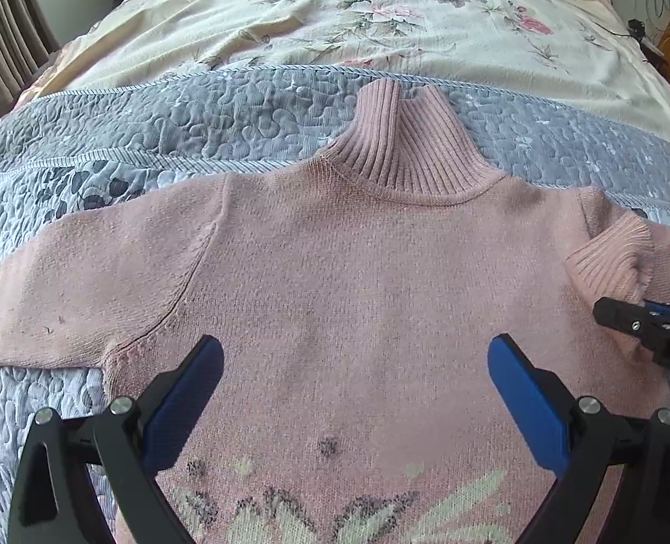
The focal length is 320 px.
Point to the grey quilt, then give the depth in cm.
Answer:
(91,136), 29.6 cm

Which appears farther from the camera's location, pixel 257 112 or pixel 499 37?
pixel 499 37

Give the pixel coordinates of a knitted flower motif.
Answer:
[334, 530]

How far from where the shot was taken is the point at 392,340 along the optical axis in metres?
0.212

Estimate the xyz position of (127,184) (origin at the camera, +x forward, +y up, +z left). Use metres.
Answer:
(0.266, 0.082, 0.209)

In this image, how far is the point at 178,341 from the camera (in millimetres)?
203

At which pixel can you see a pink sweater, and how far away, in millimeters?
[355,272], 237 millimeters

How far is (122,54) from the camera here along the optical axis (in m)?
0.390

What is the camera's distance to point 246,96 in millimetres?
305

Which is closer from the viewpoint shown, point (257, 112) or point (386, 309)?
point (386, 309)

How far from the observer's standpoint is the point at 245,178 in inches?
10.55

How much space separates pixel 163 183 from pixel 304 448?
26.2 cm

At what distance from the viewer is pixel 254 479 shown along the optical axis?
0.535 feet

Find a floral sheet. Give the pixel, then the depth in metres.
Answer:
[355, 20], 0.415 metres

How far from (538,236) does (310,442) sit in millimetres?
245

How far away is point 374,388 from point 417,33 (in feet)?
1.665

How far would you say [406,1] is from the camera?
1.489 ft

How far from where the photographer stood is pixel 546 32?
42.2 cm

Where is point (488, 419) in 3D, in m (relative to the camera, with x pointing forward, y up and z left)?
(0.180, -0.099, -0.099)

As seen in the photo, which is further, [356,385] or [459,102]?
[459,102]

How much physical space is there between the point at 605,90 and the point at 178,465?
2.308ft
